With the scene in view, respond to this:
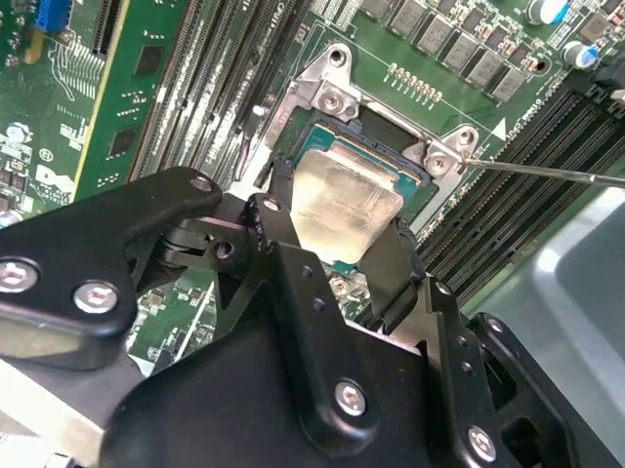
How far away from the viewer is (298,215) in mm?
150

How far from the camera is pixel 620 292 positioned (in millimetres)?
136

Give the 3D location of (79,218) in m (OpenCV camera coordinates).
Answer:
(-0.044, -0.003, 0.073)

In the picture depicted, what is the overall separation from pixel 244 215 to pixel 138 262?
35 mm

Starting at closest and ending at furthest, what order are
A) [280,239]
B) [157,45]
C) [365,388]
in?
[365,388] → [280,239] → [157,45]

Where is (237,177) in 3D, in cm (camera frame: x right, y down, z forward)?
(-2.9, -2.2, 15.4)

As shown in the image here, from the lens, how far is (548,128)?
0.456 ft

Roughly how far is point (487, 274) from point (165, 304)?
157mm

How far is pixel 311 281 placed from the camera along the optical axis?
8.3cm

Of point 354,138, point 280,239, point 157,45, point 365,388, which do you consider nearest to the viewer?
point 365,388

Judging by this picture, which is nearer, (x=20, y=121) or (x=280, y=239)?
(x=280, y=239)

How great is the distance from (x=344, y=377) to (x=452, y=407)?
2.4 centimetres

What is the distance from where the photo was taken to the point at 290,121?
142 mm

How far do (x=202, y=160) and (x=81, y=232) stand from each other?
85 millimetres

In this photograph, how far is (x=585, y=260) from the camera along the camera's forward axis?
0.154m

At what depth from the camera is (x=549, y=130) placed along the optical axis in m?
0.140

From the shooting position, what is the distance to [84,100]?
0.141m

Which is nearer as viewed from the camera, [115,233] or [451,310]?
[115,233]

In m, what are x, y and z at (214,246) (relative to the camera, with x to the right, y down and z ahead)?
(-0.026, 0.004, 0.104)

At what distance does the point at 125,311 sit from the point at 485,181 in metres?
0.136

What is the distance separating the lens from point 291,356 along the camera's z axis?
0.068 m

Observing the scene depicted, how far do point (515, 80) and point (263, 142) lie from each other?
0.090 m
